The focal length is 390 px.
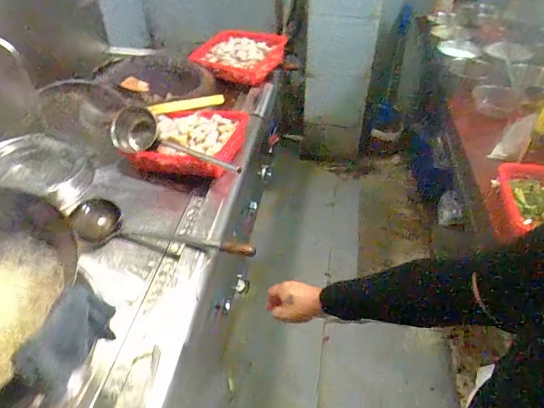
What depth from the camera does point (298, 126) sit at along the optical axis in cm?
186.4

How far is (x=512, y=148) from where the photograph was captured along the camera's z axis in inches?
48.12

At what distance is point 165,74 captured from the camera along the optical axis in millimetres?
1626

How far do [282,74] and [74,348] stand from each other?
53.08 inches

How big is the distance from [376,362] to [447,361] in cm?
25.0

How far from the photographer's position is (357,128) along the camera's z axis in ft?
7.118

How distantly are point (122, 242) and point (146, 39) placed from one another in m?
1.792

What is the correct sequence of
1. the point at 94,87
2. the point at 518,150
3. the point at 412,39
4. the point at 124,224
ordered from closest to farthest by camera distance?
the point at 124,224, the point at 518,150, the point at 94,87, the point at 412,39

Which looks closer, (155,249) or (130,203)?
(155,249)

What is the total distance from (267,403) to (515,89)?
1.477m

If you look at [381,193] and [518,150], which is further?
[381,193]

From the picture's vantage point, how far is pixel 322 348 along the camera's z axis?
4.872 ft

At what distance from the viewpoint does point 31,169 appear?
118.6cm

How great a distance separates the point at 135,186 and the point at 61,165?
10.43 inches

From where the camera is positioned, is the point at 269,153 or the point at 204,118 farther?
the point at 269,153

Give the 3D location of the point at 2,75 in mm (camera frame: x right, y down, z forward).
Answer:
(-734, -351, 1074)

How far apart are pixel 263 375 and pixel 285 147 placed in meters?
0.998

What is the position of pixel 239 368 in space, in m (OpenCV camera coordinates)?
(-0.120, 0.604, 1.440)

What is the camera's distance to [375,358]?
58.28 inches

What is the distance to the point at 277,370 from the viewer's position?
145.8 centimetres

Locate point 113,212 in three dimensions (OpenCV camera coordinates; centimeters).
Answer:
(-41.7, 2.2, 103.4)

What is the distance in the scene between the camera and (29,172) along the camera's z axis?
3.894ft

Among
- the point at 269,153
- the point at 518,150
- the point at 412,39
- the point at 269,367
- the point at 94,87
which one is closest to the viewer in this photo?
the point at 518,150
